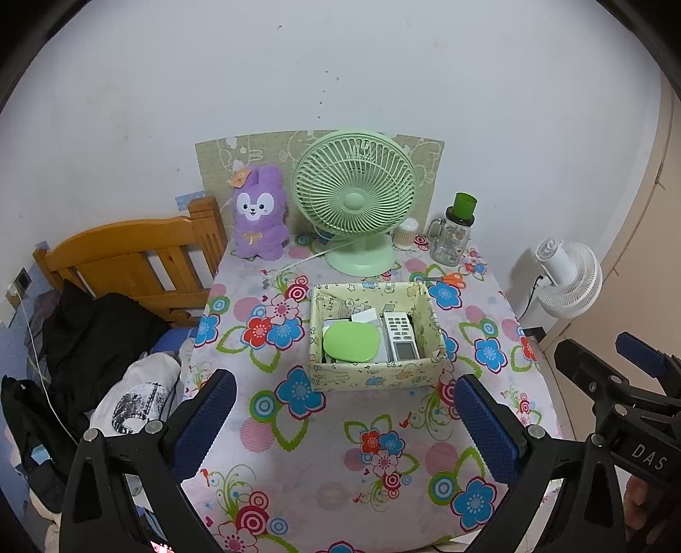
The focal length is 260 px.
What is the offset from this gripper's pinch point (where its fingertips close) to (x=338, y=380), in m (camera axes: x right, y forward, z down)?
(-0.007, 0.239, 0.088)

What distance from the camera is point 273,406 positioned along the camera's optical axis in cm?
38.9

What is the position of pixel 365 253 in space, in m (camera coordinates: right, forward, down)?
(0.055, 0.619, -0.105)

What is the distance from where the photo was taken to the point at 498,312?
21.22 inches

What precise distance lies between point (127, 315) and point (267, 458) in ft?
2.489

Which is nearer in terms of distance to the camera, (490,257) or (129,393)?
(129,393)

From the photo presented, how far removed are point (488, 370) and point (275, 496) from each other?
1.435 feet

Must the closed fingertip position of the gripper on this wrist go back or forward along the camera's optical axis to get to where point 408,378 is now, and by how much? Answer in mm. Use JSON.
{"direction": "forward", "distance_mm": 246}

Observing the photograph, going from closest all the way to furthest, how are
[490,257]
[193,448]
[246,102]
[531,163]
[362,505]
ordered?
[193,448], [362,505], [246,102], [531,163], [490,257]

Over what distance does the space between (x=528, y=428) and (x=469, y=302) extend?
546 millimetres

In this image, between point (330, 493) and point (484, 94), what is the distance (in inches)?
33.98

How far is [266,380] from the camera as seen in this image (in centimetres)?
41.9

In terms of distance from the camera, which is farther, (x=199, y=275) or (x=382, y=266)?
(x=199, y=275)

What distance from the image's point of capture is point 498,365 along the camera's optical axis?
447 millimetres

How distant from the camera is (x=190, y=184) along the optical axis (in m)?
0.543

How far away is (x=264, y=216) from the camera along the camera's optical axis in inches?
21.68

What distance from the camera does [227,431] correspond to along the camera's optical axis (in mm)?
352

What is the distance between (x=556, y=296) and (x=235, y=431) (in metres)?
0.980

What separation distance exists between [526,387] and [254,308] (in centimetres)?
58.8

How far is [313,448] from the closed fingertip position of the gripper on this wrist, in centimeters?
29.6

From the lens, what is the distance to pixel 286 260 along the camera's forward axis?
626 millimetres

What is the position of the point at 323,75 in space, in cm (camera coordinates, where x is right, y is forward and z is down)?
(-4.0, 39.8, -46.2)

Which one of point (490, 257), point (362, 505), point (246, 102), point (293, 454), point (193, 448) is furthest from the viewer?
point (490, 257)

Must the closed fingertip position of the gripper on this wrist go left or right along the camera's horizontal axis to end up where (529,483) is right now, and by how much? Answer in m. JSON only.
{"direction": "right", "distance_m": 0.050}

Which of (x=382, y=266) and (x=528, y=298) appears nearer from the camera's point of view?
(x=382, y=266)

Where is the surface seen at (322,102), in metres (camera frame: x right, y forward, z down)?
(-0.044, 0.447, -0.418)

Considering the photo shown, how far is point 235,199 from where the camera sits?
545mm
